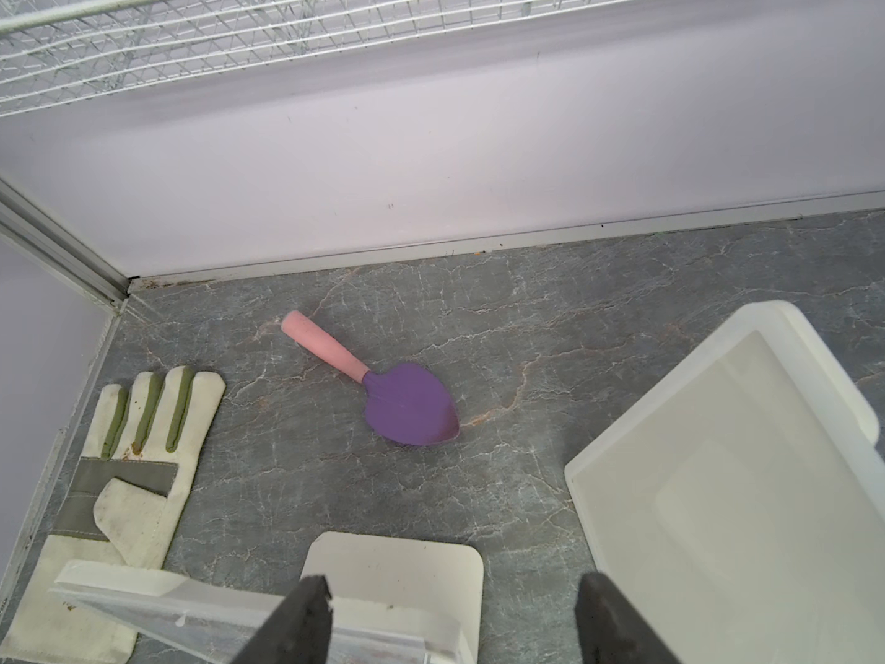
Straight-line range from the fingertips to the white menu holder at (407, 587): 27 centimetres.
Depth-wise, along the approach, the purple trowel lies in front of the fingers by 27 centimetres.
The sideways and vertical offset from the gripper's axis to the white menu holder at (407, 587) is 3 centimetres to the left and 21 centimetres down.
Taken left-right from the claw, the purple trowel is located 3 centimetres to the left.
